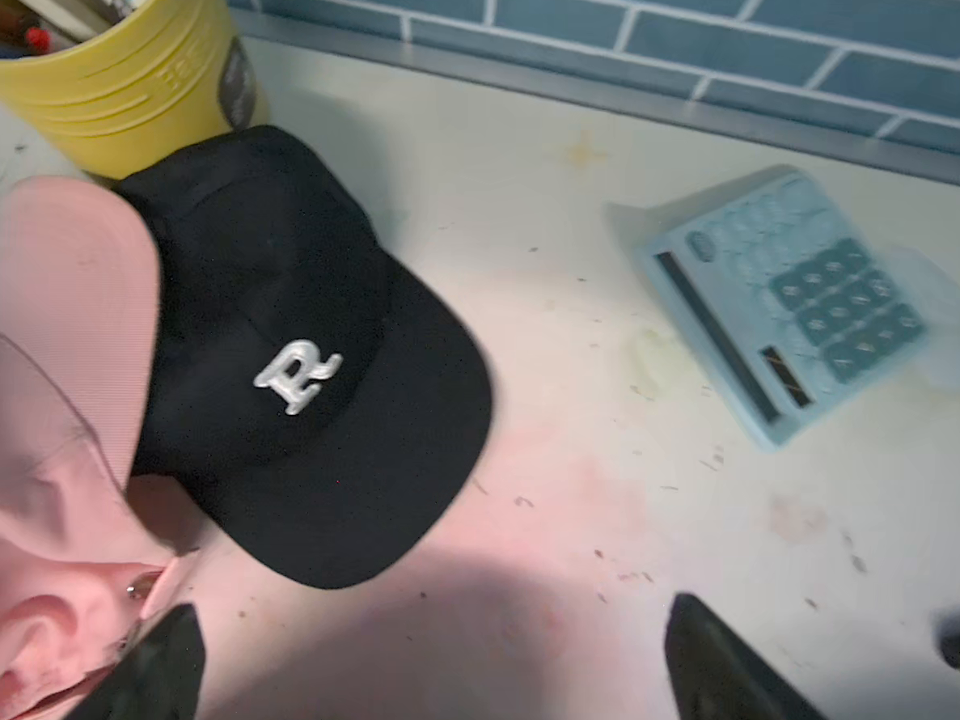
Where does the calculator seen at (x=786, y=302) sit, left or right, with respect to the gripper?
right
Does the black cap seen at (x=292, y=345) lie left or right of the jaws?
left
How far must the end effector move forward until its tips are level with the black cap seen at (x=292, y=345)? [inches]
6.1 inches
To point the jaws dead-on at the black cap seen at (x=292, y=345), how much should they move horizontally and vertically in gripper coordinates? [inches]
2.4 inches to the left, 1.5 inches down
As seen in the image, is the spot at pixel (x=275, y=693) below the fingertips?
yes
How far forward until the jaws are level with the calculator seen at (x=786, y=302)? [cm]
22.0 centimeters
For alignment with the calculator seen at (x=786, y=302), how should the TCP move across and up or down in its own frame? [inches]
8.2 inches to the right, 1.9 inches down
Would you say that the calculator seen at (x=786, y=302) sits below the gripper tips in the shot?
no
